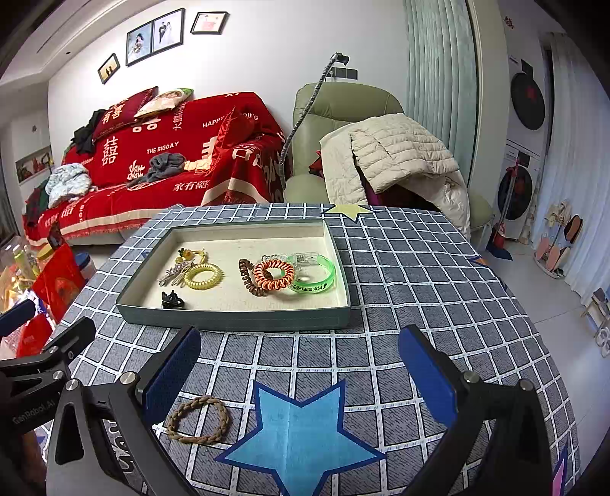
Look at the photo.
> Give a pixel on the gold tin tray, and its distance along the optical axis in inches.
I don't see any gold tin tray in this image.
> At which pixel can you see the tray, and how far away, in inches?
(233, 319), 9.2 in
